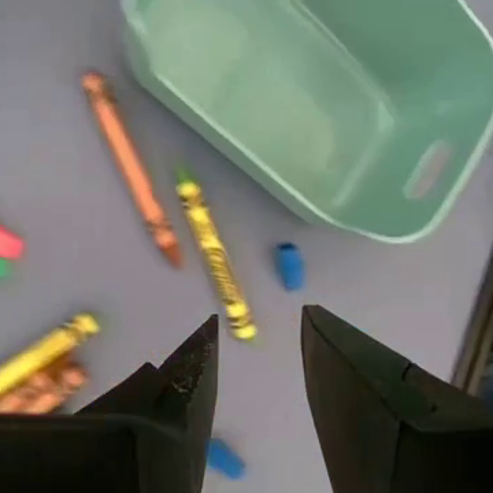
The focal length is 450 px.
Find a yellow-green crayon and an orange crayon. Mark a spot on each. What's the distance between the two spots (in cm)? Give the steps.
Yellow-green crayon: pixel (201, 225), depth ≈ 20.4 cm
Orange crayon: pixel (96, 86), depth ≈ 18.7 cm
Gap in the image plane ≈ 7.3 cm
Depth gap = 20.4 − 18.7 = 1.7 cm
Total distance = √(gap in the image plane² + depth gap²) = √(7.3² + 1.7²) = 7.5 cm
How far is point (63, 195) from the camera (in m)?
0.19
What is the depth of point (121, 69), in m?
0.20
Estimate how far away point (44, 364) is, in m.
0.18
